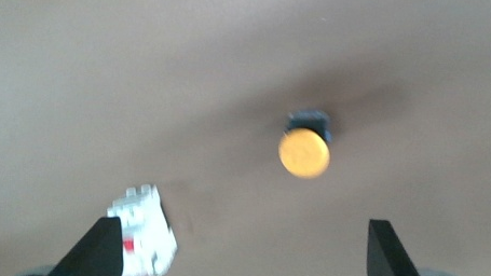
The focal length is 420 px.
Compared with the fingertips, the yellow cap at <303, 151> sits off to the side by 3.4 cm right.
Along the tool axis, the yellow cap at <303, 151> sits beyond the tool tip by 17.1 cm.
